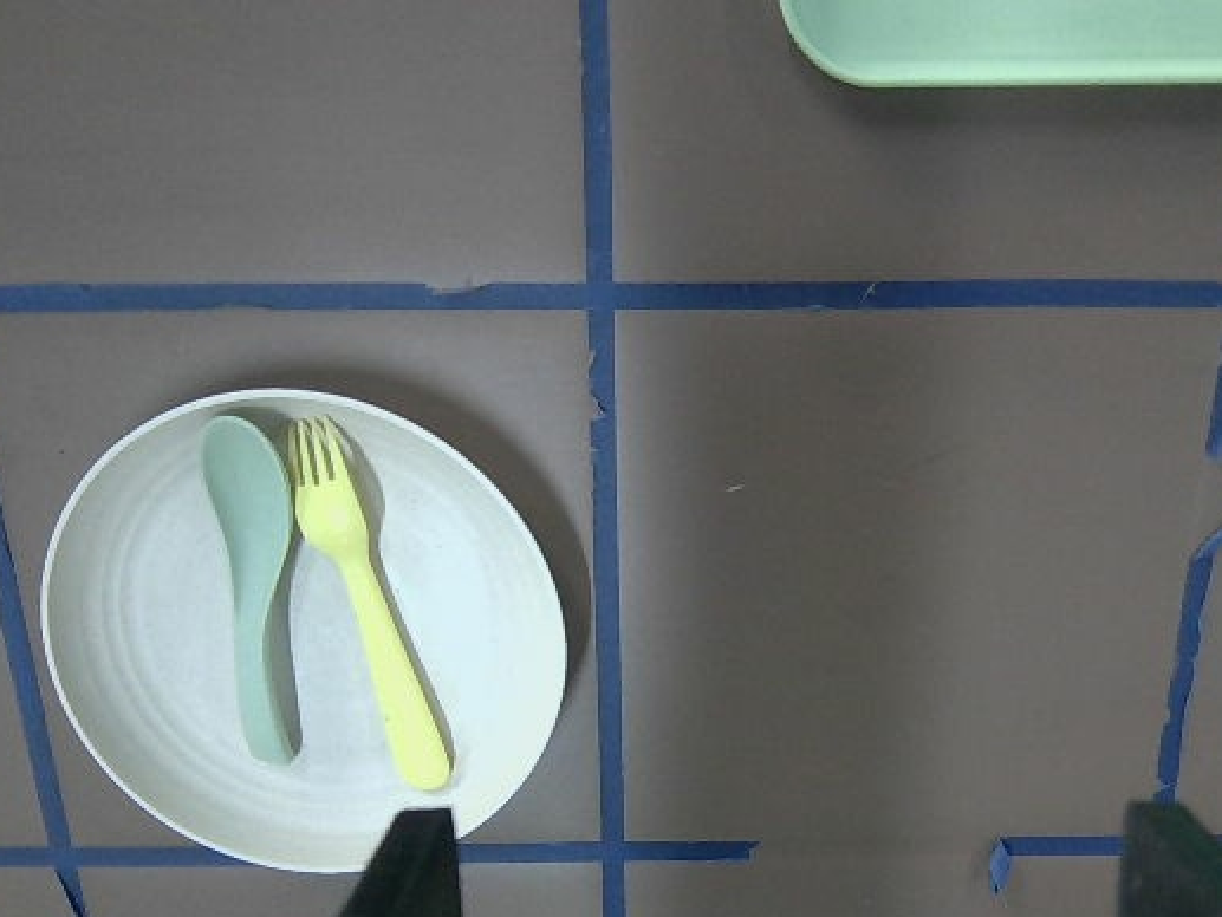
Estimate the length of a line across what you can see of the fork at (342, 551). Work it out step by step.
Actual size: about 15.5 cm
Opposite edges: (298, 421), (424, 787)
Apparent size = sqrt((424 - 298)^2 + (787 - 421)^2) = 387 px
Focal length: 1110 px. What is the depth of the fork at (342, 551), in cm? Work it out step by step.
Depth = focal length * actual size / apparent size = 1110 * 15.5 / 387 = 44.5 cm
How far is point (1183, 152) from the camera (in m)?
0.395
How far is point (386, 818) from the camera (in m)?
0.462
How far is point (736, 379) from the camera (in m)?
0.419
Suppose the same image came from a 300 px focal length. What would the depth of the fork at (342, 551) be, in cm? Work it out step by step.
Depth = focal length * actual size / apparent size = 300 * 15.5 / 387 = 12.0 cm
